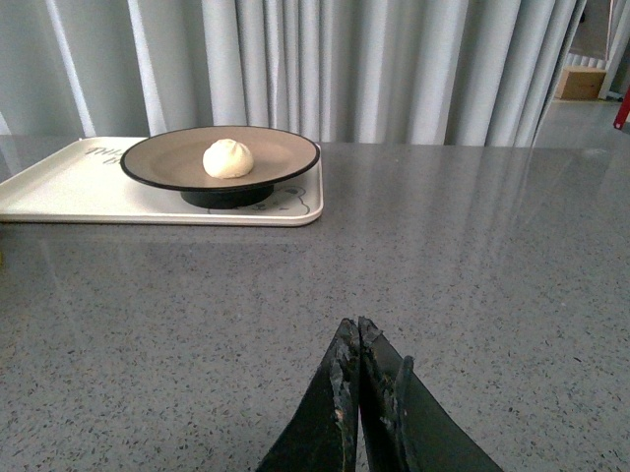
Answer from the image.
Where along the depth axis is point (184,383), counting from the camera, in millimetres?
240 millimetres

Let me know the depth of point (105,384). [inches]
9.3 inches

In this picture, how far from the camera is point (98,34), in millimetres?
618 millimetres

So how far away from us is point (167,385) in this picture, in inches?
9.4 inches

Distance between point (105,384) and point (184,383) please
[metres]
0.048 metres

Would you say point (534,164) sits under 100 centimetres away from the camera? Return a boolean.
true

